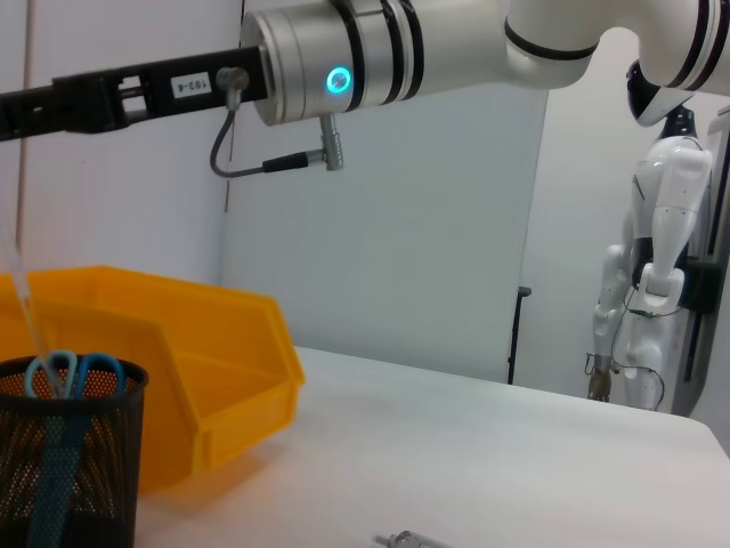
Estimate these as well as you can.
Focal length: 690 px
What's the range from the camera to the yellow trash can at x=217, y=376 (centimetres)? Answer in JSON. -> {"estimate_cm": 56.4}
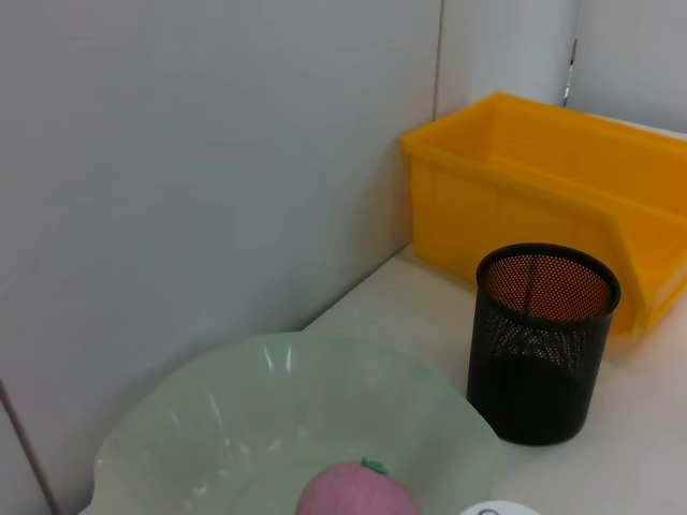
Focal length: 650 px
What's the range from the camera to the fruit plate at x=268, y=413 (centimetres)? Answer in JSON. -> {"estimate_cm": 42.0}
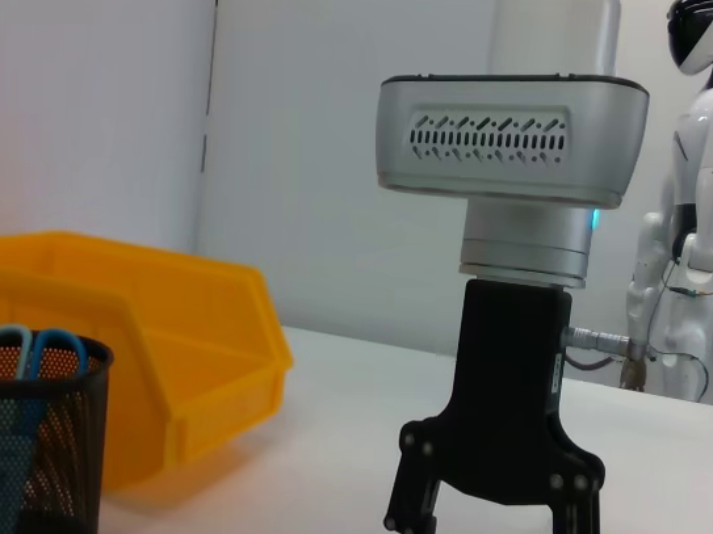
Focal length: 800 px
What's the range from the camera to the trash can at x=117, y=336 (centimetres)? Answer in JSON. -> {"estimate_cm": 43.5}
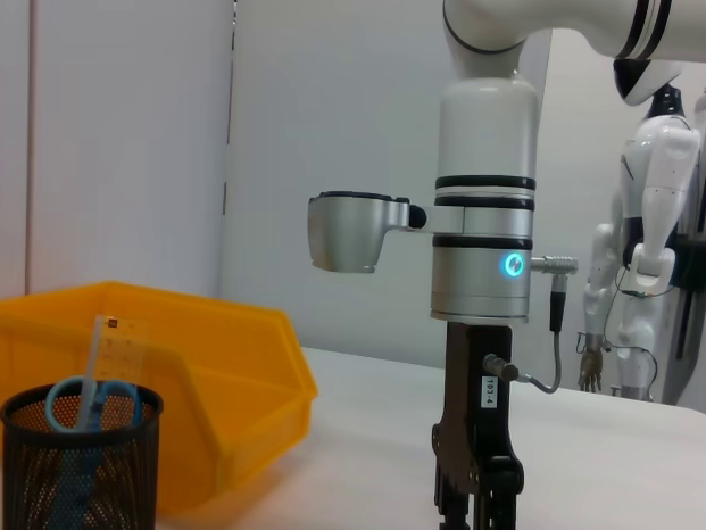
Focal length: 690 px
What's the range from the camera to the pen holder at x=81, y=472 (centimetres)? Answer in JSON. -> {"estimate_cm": 33.4}
